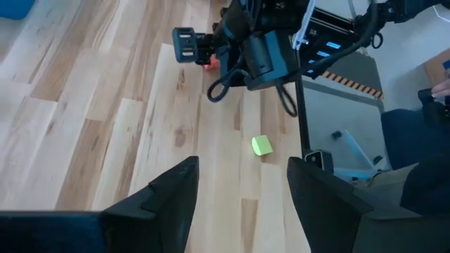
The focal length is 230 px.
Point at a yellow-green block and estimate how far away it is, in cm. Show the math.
Pixel: (261, 146)
Edges: (258, 136), (264, 154)
Size in the image = sqrt((264 - 258)^2 + (154 - 136)^2) = 19 px
Actual size ≈ 3.4 cm
Distance = focal length * actual size / size in the image = 230 * 3.4 / 19 = 41.2 cm
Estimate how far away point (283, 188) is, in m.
0.424
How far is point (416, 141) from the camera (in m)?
1.043
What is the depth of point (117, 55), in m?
0.419
